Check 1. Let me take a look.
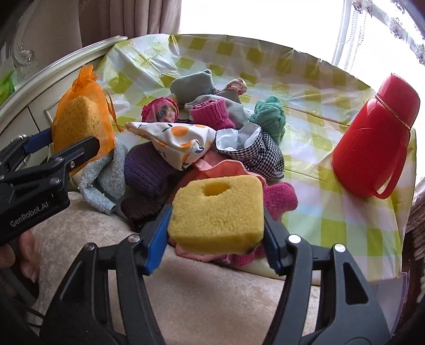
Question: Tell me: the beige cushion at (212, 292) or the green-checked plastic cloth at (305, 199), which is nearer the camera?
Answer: beige cushion

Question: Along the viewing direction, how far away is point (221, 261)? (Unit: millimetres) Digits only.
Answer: 146

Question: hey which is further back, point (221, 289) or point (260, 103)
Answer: point (260, 103)

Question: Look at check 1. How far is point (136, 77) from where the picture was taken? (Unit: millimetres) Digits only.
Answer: 384

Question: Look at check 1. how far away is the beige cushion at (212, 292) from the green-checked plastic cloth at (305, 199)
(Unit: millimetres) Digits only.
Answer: 187

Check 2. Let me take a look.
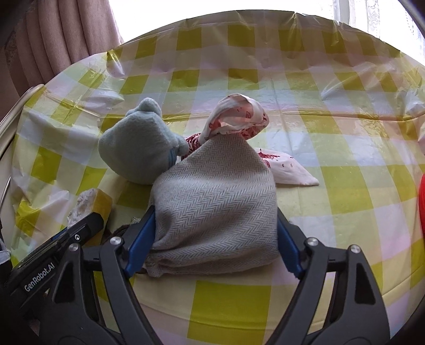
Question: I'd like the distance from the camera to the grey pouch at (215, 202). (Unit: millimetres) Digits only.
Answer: 92

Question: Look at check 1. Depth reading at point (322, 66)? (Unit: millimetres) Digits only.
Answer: 401

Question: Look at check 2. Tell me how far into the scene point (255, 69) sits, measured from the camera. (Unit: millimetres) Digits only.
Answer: 272

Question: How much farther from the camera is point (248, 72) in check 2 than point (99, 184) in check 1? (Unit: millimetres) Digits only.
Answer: 92

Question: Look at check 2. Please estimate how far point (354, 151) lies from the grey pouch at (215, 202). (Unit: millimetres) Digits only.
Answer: 186

